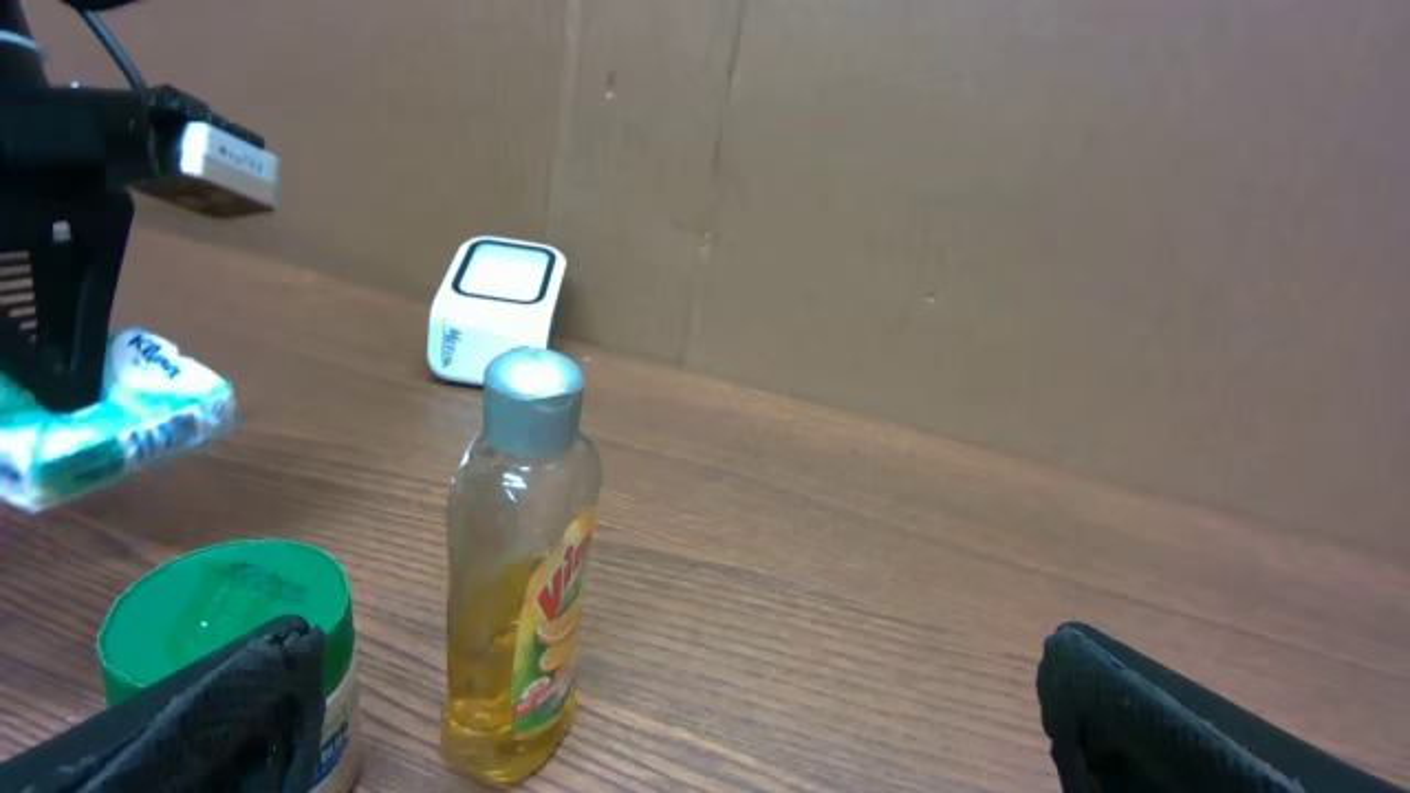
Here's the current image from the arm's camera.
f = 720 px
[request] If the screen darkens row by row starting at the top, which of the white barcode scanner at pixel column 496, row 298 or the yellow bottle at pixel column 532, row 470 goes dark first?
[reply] The white barcode scanner
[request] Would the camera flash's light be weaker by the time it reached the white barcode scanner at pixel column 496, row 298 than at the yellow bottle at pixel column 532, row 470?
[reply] Yes
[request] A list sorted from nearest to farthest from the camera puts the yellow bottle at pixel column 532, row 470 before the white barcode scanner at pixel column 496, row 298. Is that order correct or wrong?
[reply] Correct
